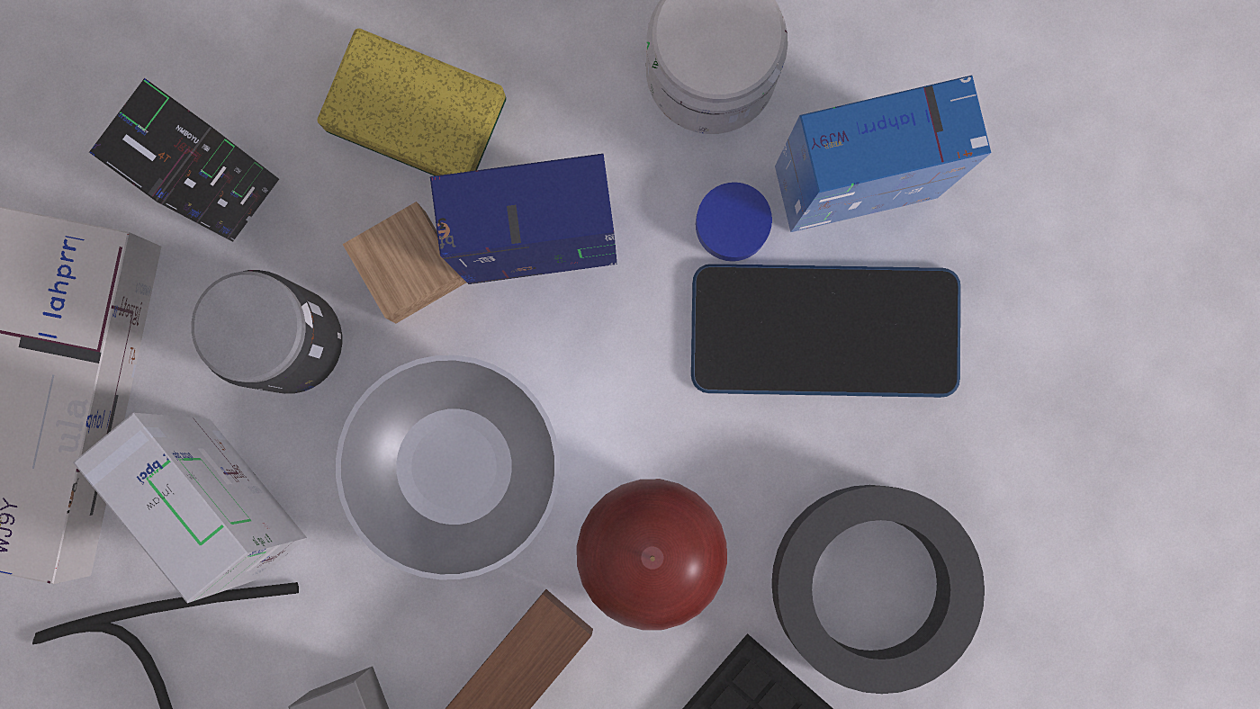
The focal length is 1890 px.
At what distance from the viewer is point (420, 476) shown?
108.4 centimetres

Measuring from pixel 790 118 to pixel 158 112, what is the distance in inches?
14.51

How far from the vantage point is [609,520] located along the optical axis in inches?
40.16

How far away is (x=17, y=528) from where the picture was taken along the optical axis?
101.5 cm

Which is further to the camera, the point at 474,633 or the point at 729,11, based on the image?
the point at 474,633

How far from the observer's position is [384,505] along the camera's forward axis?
1.07 m

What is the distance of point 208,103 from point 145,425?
0.822 ft

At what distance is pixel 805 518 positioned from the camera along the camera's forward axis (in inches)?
41.06

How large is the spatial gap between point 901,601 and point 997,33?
13.14 inches

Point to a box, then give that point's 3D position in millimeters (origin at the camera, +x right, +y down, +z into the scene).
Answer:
[190,502], at (-214, 72, 920)

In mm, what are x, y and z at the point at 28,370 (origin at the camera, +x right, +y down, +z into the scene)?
(-324, 8, 1020)

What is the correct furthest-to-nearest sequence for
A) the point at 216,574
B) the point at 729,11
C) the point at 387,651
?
the point at 387,651
the point at 729,11
the point at 216,574

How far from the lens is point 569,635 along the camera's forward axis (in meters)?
1.04

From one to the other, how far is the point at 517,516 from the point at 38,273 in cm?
29.4

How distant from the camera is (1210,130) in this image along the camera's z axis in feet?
3.60

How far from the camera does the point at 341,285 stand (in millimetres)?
1094

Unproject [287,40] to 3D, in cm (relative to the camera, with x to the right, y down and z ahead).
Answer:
(-19.9, -18.3, 110.1)
